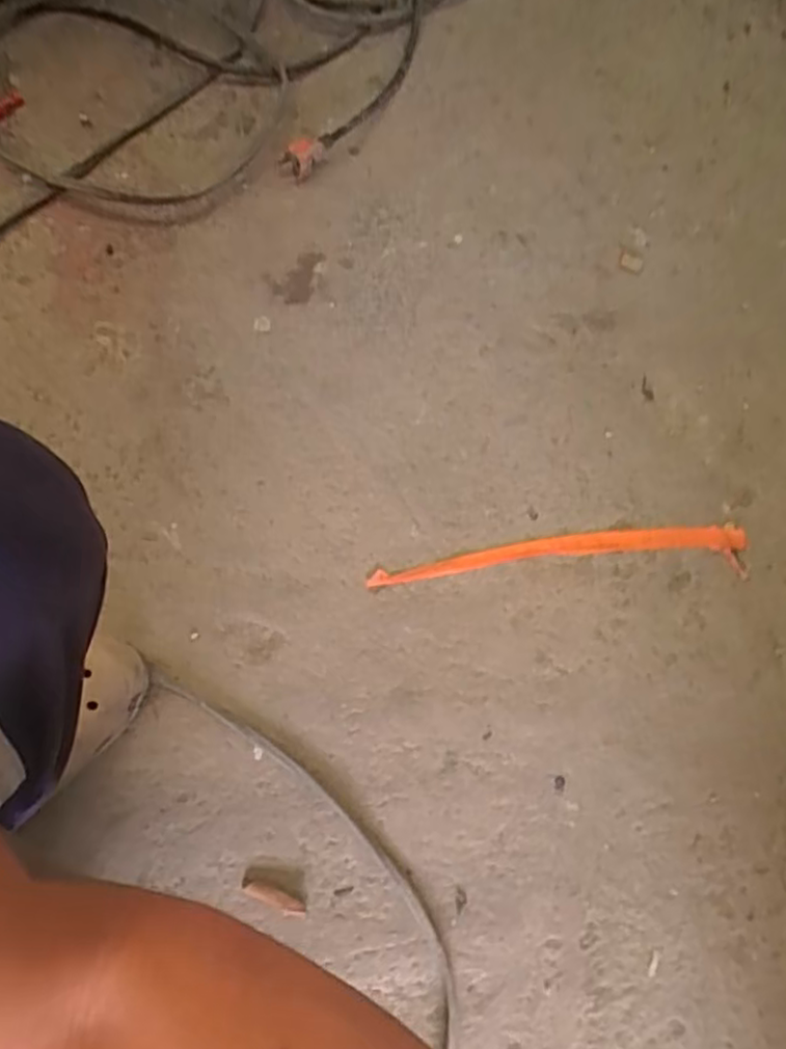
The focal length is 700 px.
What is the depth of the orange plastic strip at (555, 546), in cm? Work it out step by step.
Opposite edges: (377, 568), (746, 546)
Physical span ≈ 32.9 cm
Span in the image = √((746 − 377)² + (568 − 546)²) = 370 px
Distance = focal length × physical span ÷ span in the image = 700 × 32.9 ÷ 370 = 62.2 cm
